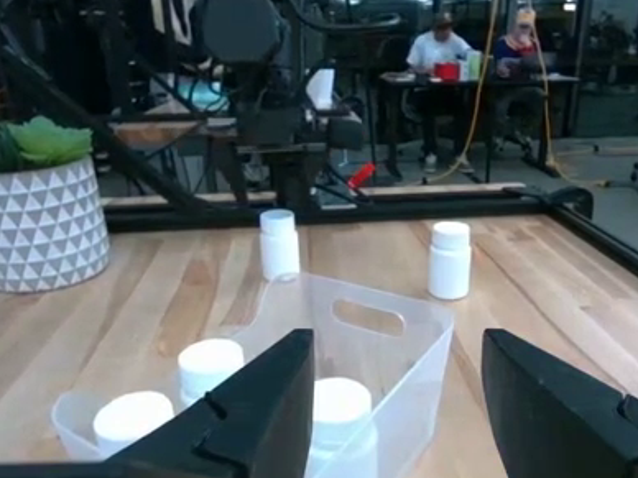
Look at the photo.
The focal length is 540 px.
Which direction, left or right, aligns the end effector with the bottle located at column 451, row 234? Right
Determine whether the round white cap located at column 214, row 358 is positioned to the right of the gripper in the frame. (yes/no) No
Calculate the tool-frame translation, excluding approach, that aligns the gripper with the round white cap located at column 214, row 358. 9.1 cm to the left, 9.4 cm down
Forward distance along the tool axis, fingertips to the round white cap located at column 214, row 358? About 16.3 cm
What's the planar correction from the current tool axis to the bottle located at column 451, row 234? 7.6 cm to the right, 9.1 cm down
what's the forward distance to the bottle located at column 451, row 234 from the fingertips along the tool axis About 39.3 cm
